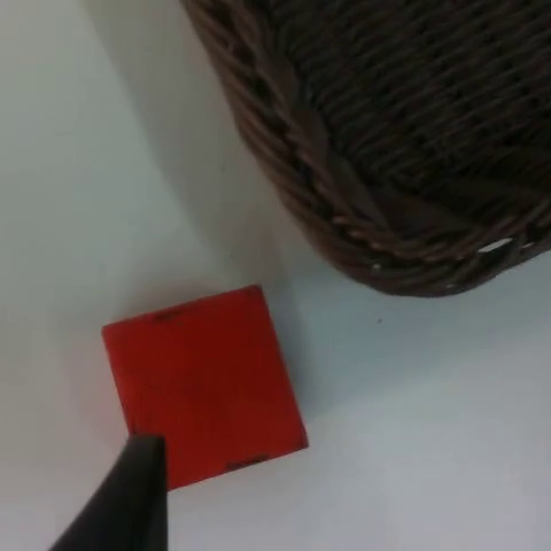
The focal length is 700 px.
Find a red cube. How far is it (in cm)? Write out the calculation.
Location: (198, 366)
Edge pixels: (179, 306), (229, 470)
Apparent size = √((229 − 179)² + (470 − 306)²) = 171 px
Real size ≈ 4.9 cm
Distance from the camera = focal length × real size / apparent size = 700 × 4.9 / 171 = 20.1 cm
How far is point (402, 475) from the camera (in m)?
0.250
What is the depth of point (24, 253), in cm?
25.2
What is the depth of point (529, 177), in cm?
22.5
